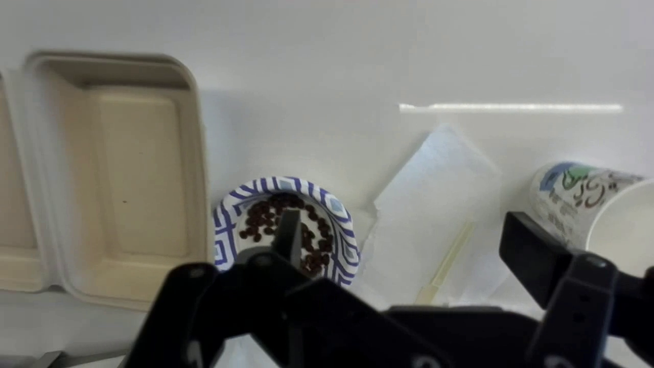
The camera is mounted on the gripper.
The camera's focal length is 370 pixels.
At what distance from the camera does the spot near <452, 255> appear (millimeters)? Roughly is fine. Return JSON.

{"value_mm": 402}

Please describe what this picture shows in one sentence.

A black gripper is positioned over a white surface that holds an open beige takeout container, a blue-and-white patterned bowl containing small dark brown pieces, a crumpled white napkin, and a white cup with a printed design lying on its side.

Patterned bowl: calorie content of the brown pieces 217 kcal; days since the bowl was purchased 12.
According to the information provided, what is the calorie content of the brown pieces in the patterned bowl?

The calorie content of the brown pieces is 217 kcal.

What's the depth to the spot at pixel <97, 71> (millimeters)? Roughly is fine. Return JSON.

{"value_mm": 350}

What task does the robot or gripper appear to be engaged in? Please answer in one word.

Cleaning

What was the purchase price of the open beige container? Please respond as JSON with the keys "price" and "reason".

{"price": null, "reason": "The price cannot be determined from the photograph."}

